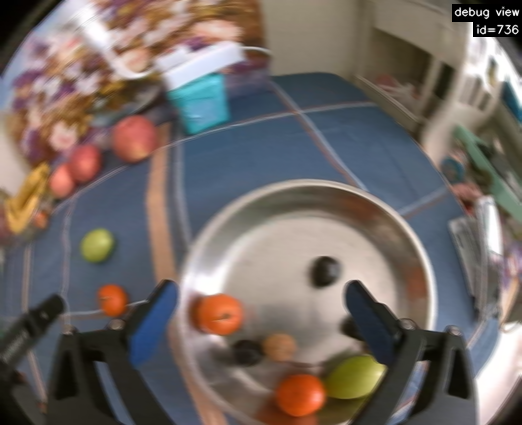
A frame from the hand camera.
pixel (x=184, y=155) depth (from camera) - 10.2 inches.
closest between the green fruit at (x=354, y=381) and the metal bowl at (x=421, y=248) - The green fruit.
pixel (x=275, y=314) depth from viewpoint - 6.6 inches.
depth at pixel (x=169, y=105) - 11.6 inches.
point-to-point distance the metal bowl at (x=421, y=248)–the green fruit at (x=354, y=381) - 5.3 inches.
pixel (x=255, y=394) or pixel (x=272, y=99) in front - Pixel (x=255, y=394).
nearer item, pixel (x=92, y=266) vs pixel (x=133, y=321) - Pixel (x=133, y=321).
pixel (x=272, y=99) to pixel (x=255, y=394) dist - 16.4 inches.
